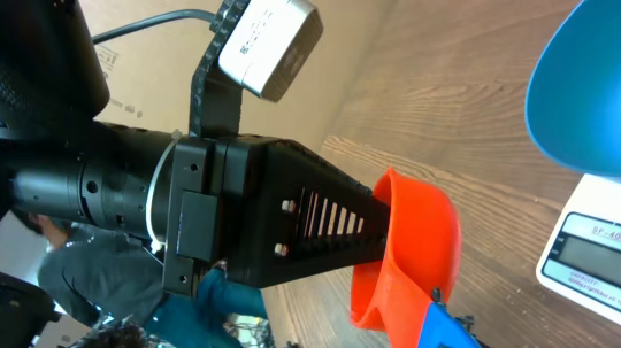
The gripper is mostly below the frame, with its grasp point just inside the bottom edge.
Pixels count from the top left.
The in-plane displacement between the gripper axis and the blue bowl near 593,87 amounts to 8.8 inches right and 1.4 inches up.
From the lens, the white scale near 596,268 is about 10.3 inches away.
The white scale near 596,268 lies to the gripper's right.
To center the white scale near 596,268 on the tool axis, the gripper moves 8.5 inches right and 3.1 inches down.
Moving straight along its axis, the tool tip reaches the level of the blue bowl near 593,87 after 8.4 inches.
